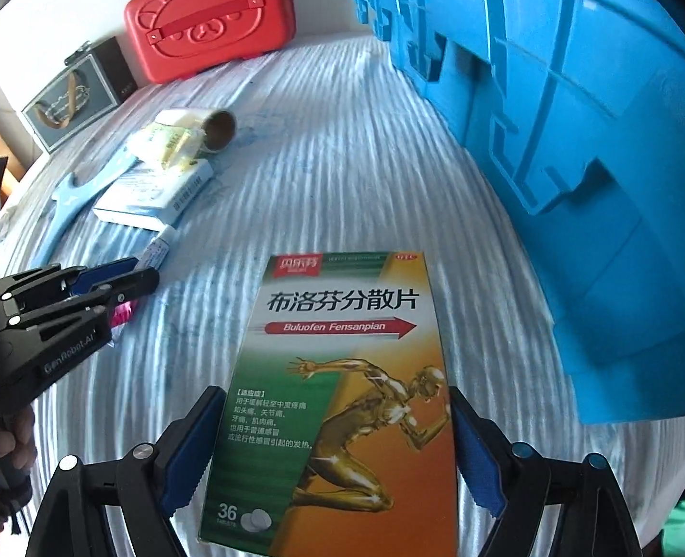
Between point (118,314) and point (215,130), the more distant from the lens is point (215,130).
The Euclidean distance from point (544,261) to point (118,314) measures 282 mm.
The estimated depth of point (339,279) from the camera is 137 mm.
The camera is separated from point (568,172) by 70 mm.
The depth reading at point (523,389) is 133 mm.
